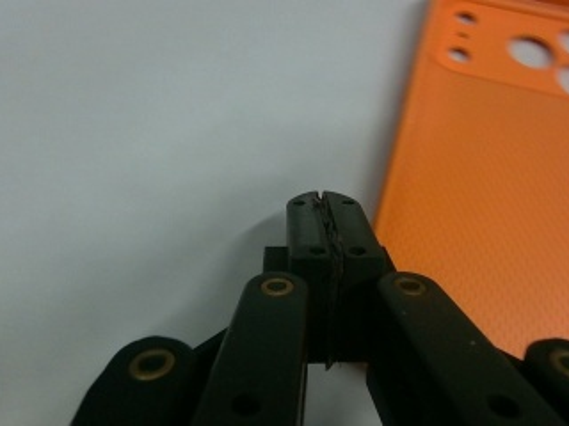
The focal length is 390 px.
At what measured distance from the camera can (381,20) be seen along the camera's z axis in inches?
6.02

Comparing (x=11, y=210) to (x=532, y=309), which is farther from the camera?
(x=11, y=210)

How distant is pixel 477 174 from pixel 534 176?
1.8 cm

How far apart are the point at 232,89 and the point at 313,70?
0.102 ft

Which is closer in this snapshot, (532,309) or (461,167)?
(532,309)

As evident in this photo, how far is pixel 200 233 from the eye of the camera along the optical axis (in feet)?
0.37

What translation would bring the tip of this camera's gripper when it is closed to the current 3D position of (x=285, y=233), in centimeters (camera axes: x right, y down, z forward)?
(-0.9, -0.2, 0.0)

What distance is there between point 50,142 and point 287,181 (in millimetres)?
81

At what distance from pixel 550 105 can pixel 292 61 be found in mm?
91

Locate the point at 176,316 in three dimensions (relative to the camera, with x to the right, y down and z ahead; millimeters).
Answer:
(-29, 28, 104)

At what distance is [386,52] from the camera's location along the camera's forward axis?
0.14 meters

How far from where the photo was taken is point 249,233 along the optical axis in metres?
0.11

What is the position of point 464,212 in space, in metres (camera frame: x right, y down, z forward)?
(0.054, 0.000, 0.115)

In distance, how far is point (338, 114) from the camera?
0.13 meters

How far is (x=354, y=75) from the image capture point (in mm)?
140

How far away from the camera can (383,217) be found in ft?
0.35

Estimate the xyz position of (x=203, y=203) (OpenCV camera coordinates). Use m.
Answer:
(-0.025, -0.003, 0.118)

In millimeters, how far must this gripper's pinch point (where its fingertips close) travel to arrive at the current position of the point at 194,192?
40

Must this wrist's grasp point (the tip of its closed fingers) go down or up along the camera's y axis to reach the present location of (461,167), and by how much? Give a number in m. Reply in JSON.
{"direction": "up", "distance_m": 0.022}

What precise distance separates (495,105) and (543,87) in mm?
20

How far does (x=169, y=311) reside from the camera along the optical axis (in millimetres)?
104

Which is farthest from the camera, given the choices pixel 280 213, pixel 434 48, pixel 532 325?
pixel 434 48

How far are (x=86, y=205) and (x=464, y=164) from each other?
0.389ft

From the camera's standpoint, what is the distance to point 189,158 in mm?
125

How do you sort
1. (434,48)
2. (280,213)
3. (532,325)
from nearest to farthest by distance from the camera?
(532,325) < (280,213) < (434,48)

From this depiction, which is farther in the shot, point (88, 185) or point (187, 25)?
point (187, 25)

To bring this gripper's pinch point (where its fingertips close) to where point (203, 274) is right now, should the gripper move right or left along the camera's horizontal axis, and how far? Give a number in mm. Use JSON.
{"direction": "left", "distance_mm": 32}
